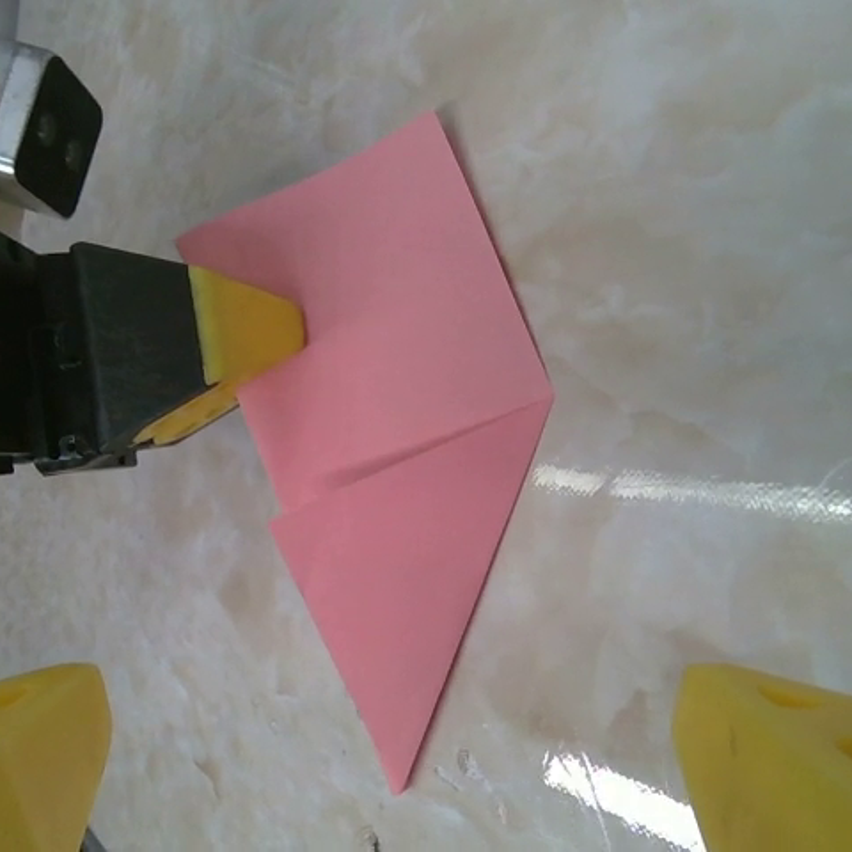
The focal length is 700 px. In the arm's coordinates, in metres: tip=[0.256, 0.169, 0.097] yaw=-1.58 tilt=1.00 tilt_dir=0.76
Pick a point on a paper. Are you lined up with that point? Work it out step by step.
Paper: pixel (398, 430)
Where the gripper would land, going straight down: (688, 648)
Error right in the picture ≈ -0.084 m
Error up in the picture ≈ 0.060 m
Picture right, in the arm's axes = (cos(yaw), sin(yaw)) = (cos(-1.58), sin(-1.58)) = (-0.009, -1.000)
Picture up, in the arm's axes = (-sin(yaw), cos(yaw)) = (1.000, -0.009)
Move = error right * picture right + error up * picture up = -0.084 * (-0.009, -1.000) + 0.060 * (1.000, -0.009) = (0.061, 0.083) m
Goal = tip + move = (0.256, 0.169) + (0.061, 0.083) = (0.317, 0.252) m
Distance to move = sqrt(0.061^2 + 0.083^2) = 0.103 m
Lined up (within 0.02 m)? 0.103 >= 0.02, so no
